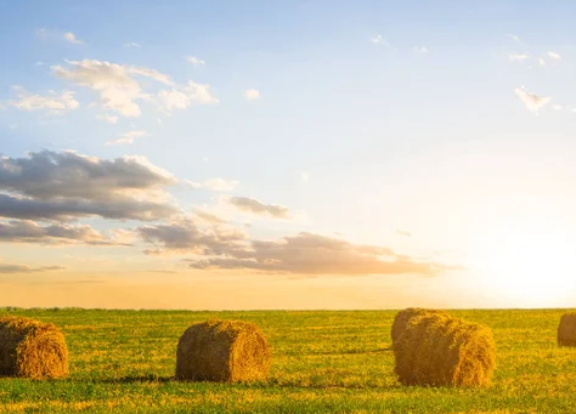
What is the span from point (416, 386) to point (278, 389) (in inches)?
184

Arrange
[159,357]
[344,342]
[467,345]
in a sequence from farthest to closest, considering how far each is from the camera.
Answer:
[344,342] > [159,357] > [467,345]

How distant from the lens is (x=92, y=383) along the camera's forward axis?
2454 cm

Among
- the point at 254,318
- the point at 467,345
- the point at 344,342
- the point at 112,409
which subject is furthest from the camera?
the point at 254,318

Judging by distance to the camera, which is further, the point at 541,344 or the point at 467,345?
the point at 541,344

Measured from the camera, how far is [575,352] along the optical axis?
38.3 meters

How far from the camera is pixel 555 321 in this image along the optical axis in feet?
220

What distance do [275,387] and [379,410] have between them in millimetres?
5729

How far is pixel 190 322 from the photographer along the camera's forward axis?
65.3m

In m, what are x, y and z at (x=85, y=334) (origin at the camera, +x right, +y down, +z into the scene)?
(-13.73, 8.66, 51.76)

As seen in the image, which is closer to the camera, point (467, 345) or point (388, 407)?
point (388, 407)

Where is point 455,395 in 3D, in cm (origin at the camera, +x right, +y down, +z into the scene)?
(474, 535, 2185)

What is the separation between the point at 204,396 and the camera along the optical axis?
21.2 meters

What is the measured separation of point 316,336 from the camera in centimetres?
4785

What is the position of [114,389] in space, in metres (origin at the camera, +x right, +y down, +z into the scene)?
(-5.13, 5.40, 22.59)

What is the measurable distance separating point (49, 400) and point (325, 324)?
42686 mm

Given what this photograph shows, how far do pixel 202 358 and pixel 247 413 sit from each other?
8109mm

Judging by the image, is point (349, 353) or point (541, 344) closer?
point (349, 353)

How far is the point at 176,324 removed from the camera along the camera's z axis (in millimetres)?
62305

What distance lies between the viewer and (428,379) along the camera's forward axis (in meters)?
25.1

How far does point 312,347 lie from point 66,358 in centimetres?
1471

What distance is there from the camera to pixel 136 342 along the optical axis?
1716 inches

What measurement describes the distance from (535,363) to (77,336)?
2948cm
